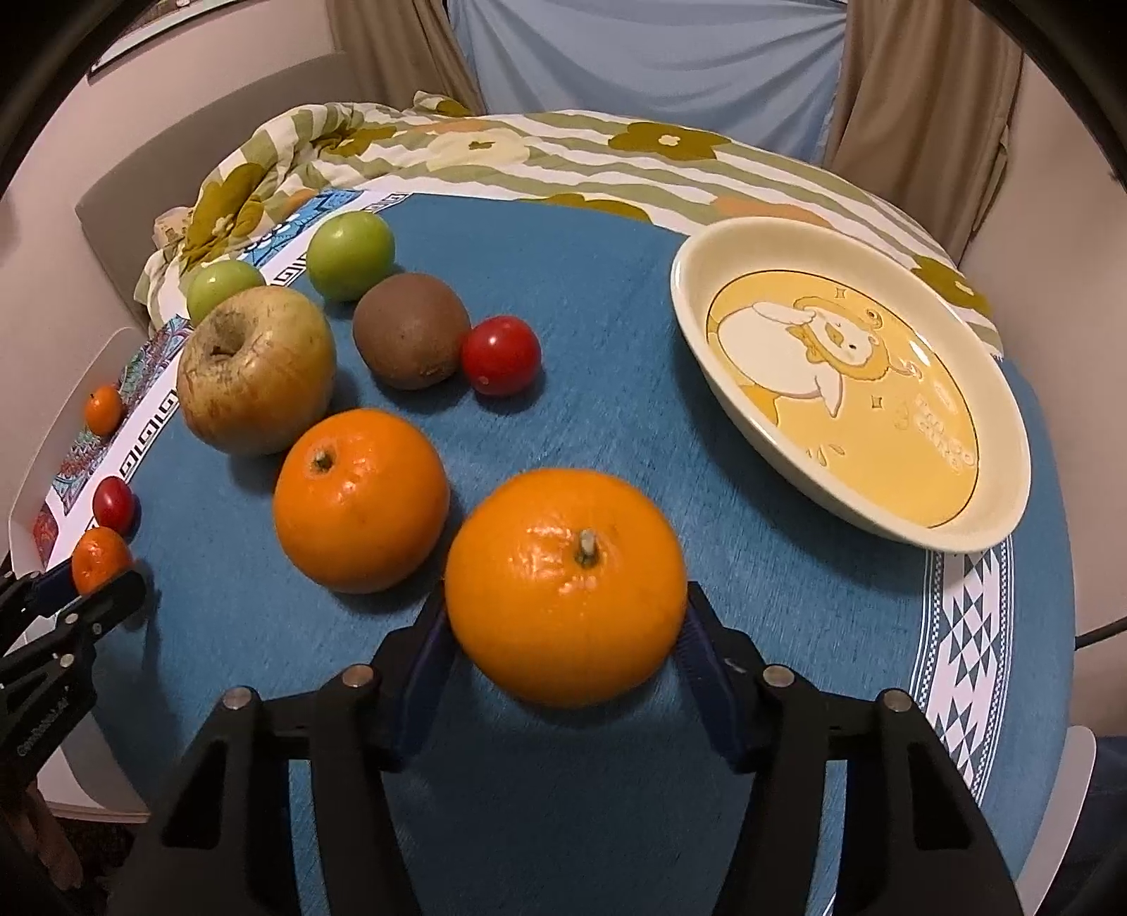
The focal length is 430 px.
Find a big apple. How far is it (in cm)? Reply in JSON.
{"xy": [255, 370], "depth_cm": 11.8}
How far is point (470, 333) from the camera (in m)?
0.155
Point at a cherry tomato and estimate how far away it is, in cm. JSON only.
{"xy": [501, 355], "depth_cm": 15.0}
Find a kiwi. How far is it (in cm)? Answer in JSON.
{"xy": [411, 330], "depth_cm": 14.9}
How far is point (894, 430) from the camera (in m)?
0.152
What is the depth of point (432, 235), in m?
0.246
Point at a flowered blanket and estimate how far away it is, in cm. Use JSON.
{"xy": [437, 148], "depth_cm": 76.5}
